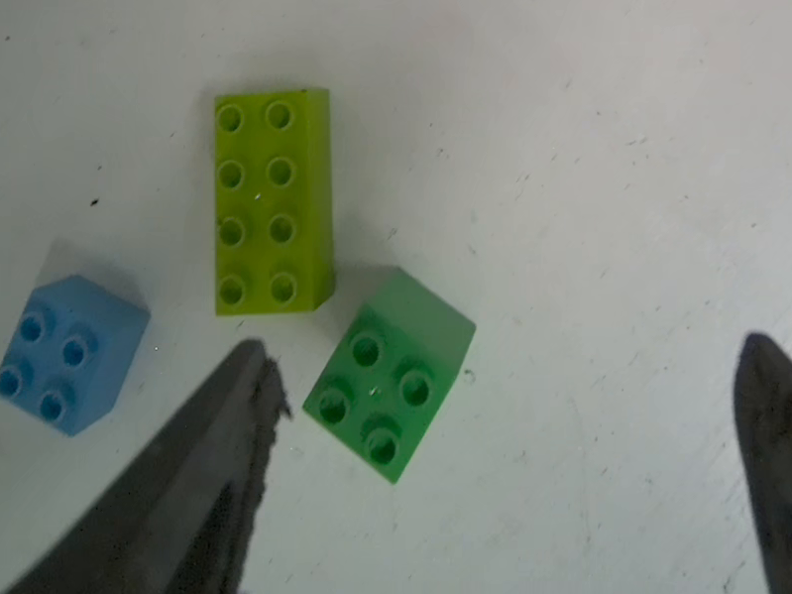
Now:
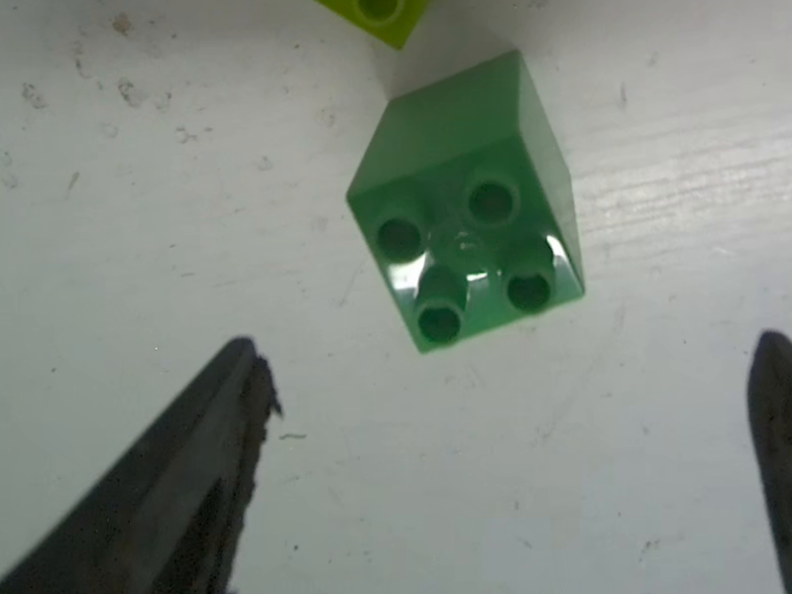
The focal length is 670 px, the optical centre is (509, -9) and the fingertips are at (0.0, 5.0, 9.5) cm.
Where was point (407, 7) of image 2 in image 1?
[299, 283]
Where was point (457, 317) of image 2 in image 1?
[394, 448]
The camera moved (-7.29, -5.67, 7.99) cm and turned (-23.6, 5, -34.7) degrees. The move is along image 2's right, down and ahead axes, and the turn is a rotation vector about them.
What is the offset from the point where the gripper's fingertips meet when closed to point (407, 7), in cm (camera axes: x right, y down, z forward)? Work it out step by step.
Same point in image 1: (299, 283)
Lens distortion: small
Without the rotation = (299, 283) rotated by (23.6, -5, 34.7) degrees = (199, -172)
Parallax in x = 199 - 407 = -208 px
Pixels from centre = 199 - 509 = -310 px
Depth = (focal length * move right - pixels from centre * move ahead) / parallax = (670 * (-7.29) - (-310) * 7.99) / (-208) = (-4884.3 - (-2476.9)) / (-208) = -2407.4 / (-208) = 11.6 cm
Right of the camera = (x - centre x) * depth / focal length = (407 - 509) * 11.6 / 670 = -1.8 cm
Down from the camera = (y - centre y) * depth / focal length = (7 - (-9)) * 11.6 / 670 = 0.3 cm
From the fingertips = (right, down, depth) - fingertips = (-1.8, 0.3, 11.6) - (0.0, 5.0, 9.5) = (-1.8, -4.7, 2.1) cm
Between the fingers? no
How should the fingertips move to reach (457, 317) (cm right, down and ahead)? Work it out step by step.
Same point in image 1: (394, 448)
Lens distortion: small
Without the rotation = (394, 448) rotated by (23.6, -5, 34.7) degrees = (216, 0)
Parallax in y = 0 - 317 = -317 px
Pixels from centre = 0 - (-9) = 9 px
Depth = (focal length * move down - pixels from centre * move ahead) / parallax = (670 * (-5.67) - 9 * 7.99) / (-317) = (-3798.9 - 71.91) / (-317) = -3870.81 / (-317) = 12.2 cm
Right of the camera ~ -0.9 cm
Down from the camera ~ 5.6 cm
From the fingertips = (right, down, depth) - fingertips = (-0.9, 5.6, 12.2) - (0.0, 5.0, 9.5) = (-0.9, 0.6, 2.7) cm
Between the fingers? no
